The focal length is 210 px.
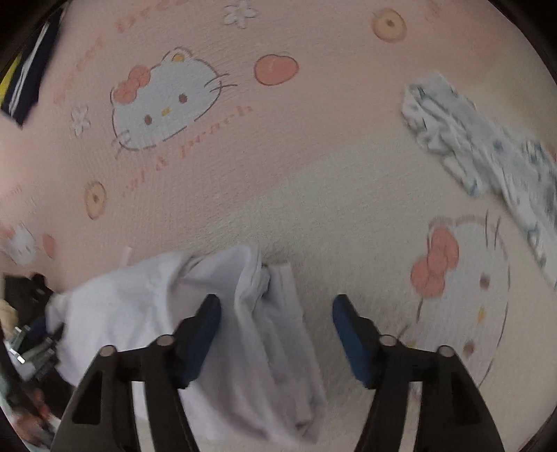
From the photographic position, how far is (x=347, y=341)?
0.270 ft

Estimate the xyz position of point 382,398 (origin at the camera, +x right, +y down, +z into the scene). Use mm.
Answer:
(29, 45, 41)

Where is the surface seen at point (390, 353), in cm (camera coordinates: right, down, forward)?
(4.0, 4.1, 6.0)

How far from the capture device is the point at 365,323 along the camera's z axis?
0.082m

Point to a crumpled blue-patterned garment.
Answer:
[480,156]

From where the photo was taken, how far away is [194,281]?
11.5cm

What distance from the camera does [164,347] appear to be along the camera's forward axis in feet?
0.203

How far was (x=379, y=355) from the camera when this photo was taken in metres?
0.062

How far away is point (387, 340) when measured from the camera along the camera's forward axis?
0.067 m

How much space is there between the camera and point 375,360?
0.061 meters

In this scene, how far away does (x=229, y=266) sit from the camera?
116mm
